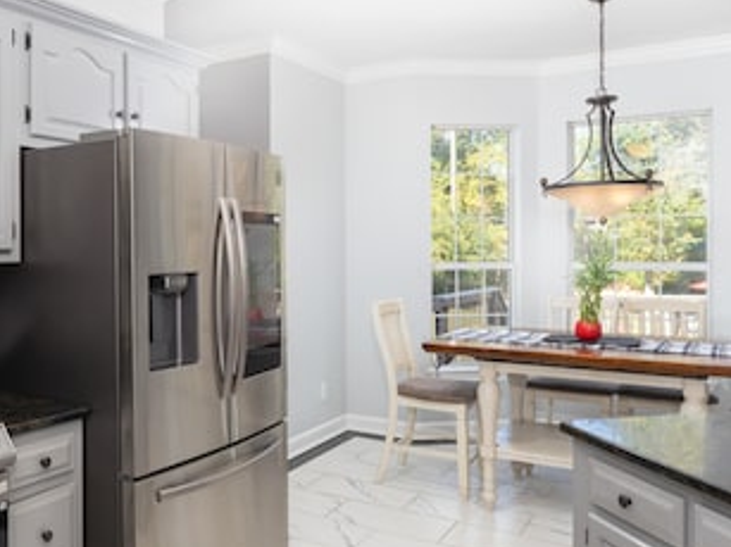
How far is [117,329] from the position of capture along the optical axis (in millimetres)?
2283

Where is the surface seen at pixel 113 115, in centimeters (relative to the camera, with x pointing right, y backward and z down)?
(-105, -286, -65)

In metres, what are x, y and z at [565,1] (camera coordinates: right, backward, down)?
(1.07, -4.15, -1.51)

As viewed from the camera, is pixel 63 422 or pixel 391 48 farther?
pixel 391 48

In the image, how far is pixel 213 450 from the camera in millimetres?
2606

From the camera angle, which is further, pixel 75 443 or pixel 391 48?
pixel 391 48

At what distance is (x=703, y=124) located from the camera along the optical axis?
17.2ft

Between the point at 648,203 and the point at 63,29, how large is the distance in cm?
414

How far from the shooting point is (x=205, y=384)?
2.55m

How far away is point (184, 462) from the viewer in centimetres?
248

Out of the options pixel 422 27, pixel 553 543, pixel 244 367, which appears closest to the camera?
pixel 244 367

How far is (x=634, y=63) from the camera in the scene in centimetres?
532

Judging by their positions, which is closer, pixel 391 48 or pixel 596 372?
pixel 596 372

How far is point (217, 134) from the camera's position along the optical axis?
15.8 feet

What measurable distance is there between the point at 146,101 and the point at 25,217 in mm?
848

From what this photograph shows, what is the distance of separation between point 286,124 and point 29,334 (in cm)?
263

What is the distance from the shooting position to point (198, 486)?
8.29 ft

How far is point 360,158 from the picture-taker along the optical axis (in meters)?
5.50

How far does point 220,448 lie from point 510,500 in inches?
88.3

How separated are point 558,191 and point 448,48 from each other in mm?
1592

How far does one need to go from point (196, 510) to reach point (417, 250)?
317 cm

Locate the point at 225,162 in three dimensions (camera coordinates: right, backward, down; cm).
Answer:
(-53, -262, -41)

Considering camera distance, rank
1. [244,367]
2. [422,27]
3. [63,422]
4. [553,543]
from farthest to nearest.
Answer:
[422,27]
[553,543]
[244,367]
[63,422]
